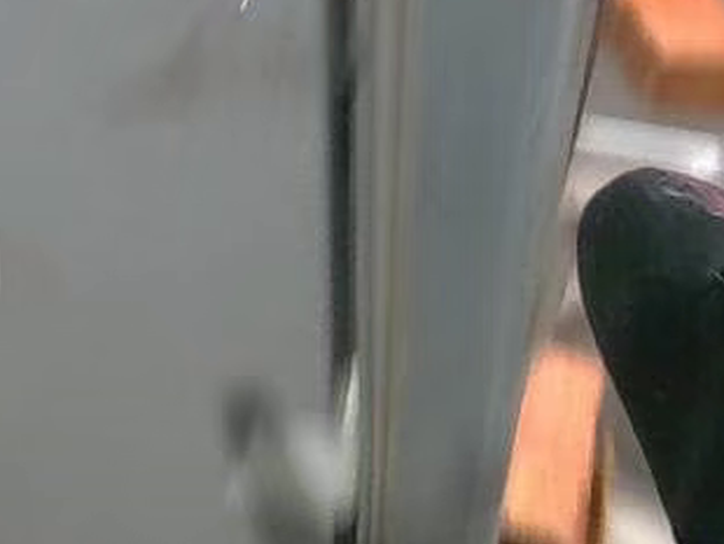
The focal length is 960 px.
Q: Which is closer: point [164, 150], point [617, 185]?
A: point [617, 185]
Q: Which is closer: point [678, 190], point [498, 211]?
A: point [678, 190]
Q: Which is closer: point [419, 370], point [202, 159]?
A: point [202, 159]
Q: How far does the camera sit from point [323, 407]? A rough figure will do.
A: 27 centimeters
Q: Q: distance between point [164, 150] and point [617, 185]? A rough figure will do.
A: 13 centimeters
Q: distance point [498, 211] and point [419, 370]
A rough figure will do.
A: 5 centimeters
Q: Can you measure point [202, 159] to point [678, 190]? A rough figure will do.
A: 14 centimeters
